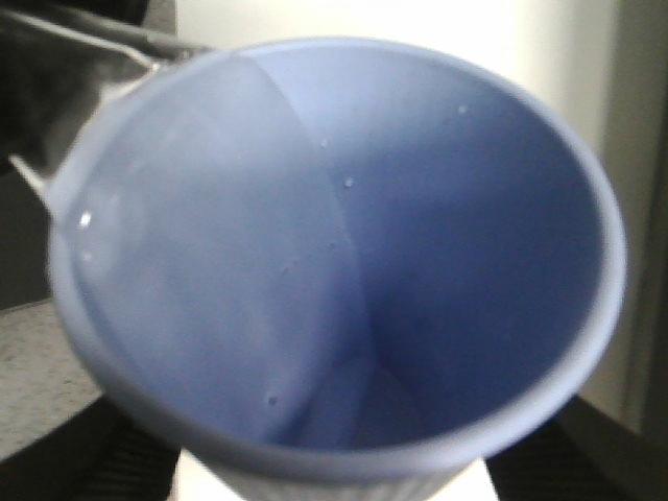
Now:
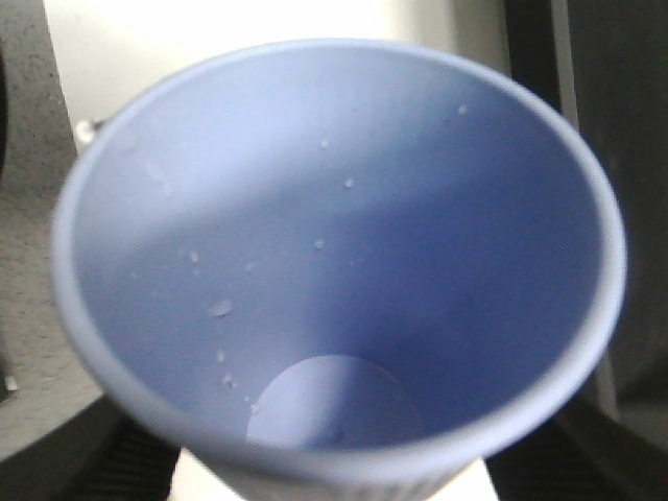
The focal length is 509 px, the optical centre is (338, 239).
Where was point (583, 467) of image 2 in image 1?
on the gripper
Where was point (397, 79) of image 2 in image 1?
moved
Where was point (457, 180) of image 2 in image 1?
moved
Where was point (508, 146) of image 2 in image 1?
moved
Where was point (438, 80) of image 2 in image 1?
moved
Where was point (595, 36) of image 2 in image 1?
out of view
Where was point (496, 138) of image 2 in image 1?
moved
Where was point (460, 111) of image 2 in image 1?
moved
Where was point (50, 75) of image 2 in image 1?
out of view
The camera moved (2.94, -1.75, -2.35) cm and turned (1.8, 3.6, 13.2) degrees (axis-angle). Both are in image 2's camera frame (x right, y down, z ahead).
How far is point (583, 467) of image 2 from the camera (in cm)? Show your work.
Match in image 1: it moves with the camera, so can't triangulate
Depth ≈ 7.8 cm
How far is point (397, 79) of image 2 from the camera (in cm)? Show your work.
Match in image 1: it moved, so can't triangulate
Depth ≈ 11.3 cm
